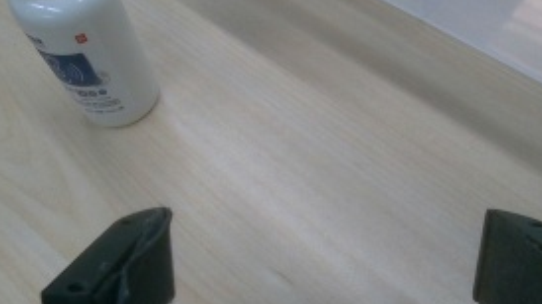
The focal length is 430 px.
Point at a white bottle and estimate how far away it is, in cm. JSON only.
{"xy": [68, 10], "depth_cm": 12.1}
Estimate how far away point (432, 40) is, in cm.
17.5
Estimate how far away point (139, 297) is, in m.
0.08
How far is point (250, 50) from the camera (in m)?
0.18
